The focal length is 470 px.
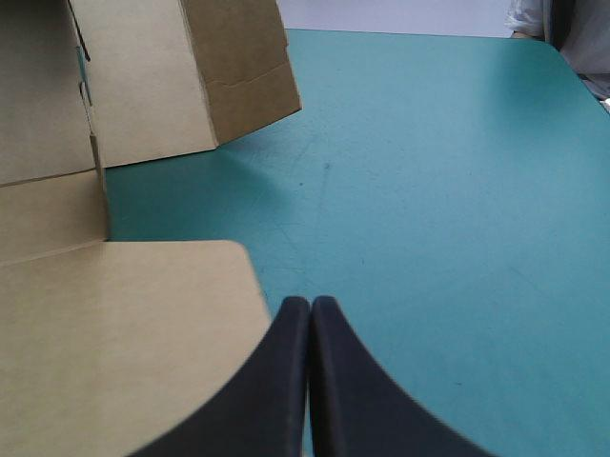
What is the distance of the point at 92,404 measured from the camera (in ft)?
0.85

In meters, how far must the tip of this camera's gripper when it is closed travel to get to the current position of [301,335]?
0.03

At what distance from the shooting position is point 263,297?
0.32 metres

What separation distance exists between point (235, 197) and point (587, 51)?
22.85 inches

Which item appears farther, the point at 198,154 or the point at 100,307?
the point at 198,154

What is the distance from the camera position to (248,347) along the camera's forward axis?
11.51 inches

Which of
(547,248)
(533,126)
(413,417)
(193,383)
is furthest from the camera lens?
(533,126)

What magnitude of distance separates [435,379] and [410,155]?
0.24 meters

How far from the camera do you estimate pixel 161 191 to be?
1.343 ft

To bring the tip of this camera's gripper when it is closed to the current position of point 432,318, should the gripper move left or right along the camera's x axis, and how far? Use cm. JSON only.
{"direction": "right", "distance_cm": 8.4}

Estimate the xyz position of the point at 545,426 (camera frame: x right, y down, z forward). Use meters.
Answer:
(0.133, 0.121, 0.262)

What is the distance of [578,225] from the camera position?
39.1 cm

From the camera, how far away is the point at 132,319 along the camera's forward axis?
30.2 centimetres

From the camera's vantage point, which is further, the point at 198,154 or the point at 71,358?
the point at 198,154

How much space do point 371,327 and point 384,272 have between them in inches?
1.99

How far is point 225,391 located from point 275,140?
0.41 meters

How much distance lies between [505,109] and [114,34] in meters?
0.42

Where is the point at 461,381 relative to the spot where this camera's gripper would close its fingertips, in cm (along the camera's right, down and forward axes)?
(9.2, 7.1, 15.8)

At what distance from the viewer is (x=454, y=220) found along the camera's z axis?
390 millimetres

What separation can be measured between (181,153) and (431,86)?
0.32m

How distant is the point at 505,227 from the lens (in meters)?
0.39

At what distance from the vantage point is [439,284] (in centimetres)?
33.7

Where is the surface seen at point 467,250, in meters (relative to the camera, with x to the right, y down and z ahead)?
(0.126, 0.034, 0.364)

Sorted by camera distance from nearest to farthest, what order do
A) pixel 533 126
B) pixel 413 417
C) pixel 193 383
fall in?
pixel 413 417, pixel 193 383, pixel 533 126

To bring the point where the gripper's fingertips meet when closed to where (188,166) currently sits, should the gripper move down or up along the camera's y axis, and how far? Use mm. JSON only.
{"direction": "up", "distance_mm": 70}

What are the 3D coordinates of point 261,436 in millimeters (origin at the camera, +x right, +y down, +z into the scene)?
(-6, 31, 63)
